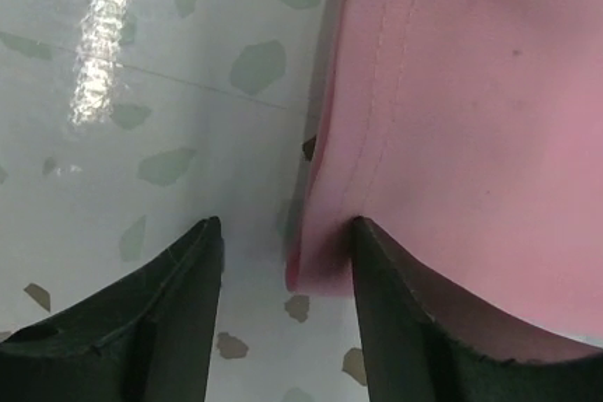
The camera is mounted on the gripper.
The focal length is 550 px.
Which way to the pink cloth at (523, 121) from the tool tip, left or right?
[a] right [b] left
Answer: [a] right
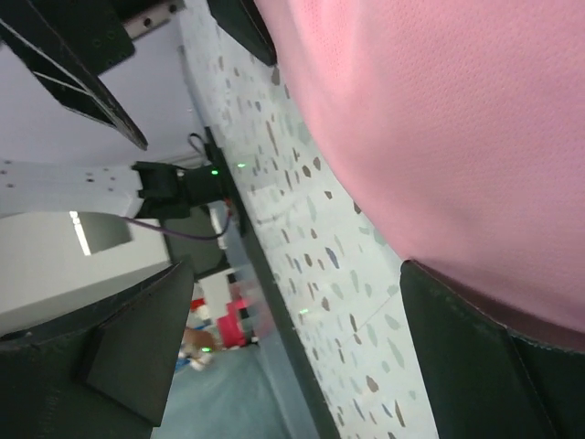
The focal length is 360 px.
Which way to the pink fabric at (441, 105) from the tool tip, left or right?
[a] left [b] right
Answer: [b] right
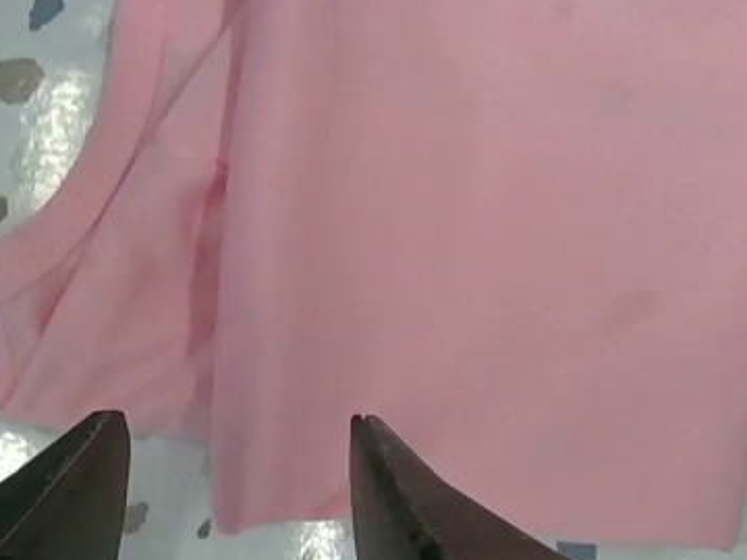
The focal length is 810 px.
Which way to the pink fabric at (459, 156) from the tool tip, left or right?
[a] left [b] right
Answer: [b] right
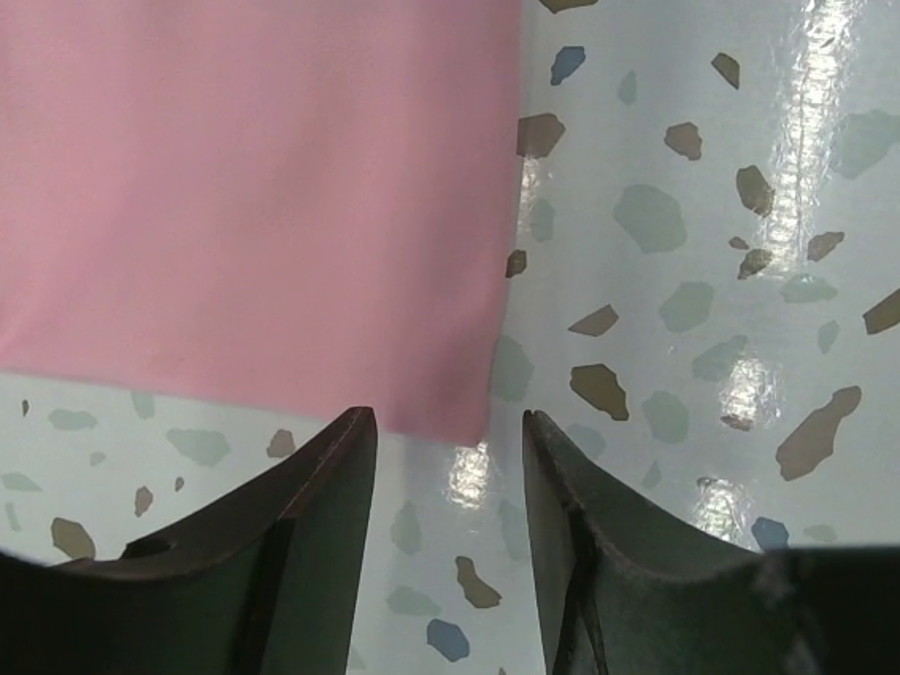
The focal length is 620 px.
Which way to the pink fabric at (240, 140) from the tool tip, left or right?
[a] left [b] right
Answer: [a] left
